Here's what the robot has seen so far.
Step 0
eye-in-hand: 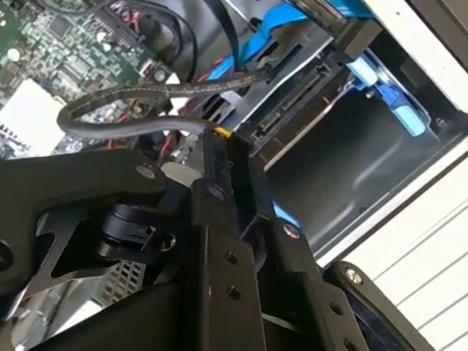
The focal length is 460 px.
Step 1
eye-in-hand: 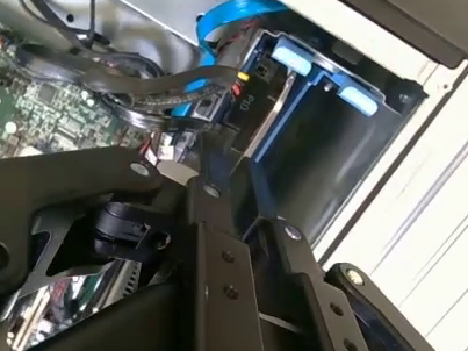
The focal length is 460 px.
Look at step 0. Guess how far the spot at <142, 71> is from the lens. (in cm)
32.2

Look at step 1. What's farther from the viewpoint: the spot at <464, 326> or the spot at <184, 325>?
spot at <464, 326>

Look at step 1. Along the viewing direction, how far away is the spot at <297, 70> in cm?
18.8

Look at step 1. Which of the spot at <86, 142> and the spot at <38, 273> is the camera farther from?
spot at <86, 142>

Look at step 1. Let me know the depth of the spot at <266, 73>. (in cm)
19.7

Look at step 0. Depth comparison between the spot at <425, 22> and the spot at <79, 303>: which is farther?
spot at <79, 303>

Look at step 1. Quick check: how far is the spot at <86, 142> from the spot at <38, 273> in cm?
26.8

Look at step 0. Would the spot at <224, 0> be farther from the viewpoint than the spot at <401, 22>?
Yes.

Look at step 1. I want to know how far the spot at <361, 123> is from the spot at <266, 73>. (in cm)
6.8

